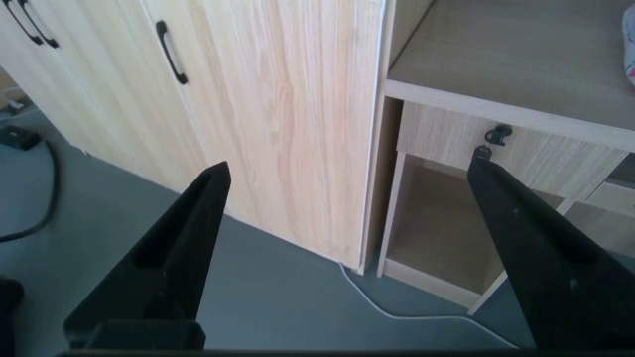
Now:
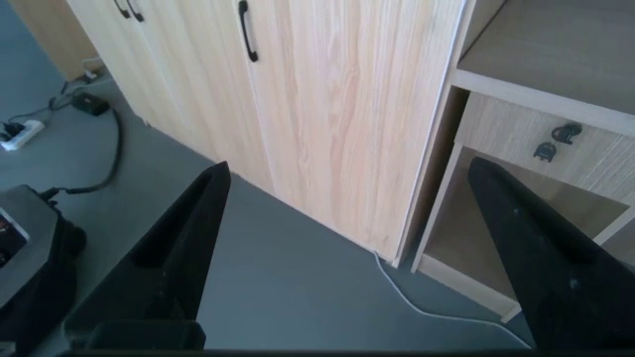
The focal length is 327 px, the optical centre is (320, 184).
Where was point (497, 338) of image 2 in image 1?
[469, 333]
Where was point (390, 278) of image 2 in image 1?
[357, 286]
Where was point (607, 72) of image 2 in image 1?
[528, 72]
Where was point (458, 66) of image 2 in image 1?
[388, 77]
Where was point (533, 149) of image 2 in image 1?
[471, 152]
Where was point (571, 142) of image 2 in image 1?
[503, 143]
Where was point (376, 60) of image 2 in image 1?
[307, 76]
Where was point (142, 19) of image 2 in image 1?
[56, 45]
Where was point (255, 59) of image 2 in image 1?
[184, 81]
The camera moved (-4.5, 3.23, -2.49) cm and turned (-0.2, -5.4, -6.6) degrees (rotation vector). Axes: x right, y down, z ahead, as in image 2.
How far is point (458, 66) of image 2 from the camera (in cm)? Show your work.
Match in image 1: (388, 77)
Lens distortion: small
Corrected for the turn = (388, 77) rotated by (0.2, 5.4, 6.6) degrees = (433, 83)
Disparity in x = 433 - 458 = -25 px
Pixels from centre = 433 - 320 = 113 px
Depth = (focal length * move right - pixels from centre * move ahead) / disparity = (327 * (-4.5) - 113 * (-2.49)) / (-25) = (-1471.5 - (-281.37)) / (-25) = -1190.13 / (-25) = 47.6 cm
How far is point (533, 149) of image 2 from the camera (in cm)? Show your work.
Match in image 1: (471, 152)
Lens distortion: small
Corrected for the turn = (471, 152) rotated by (0.2, 5.4, 6.6) degrees = (513, 169)
Disparity in x = 513 - 533 = -20 px
Pixels from centre = 513 - 320 = 193 px
Depth = (focal length * move right - pixels from centre * move ahead) / disparity = (327 * (-4.5) - 193 * (-2.49)) / (-20) = (-1471.5 - (-480.57)) / (-20) = -990.93 / (-20) = 49.5 cm
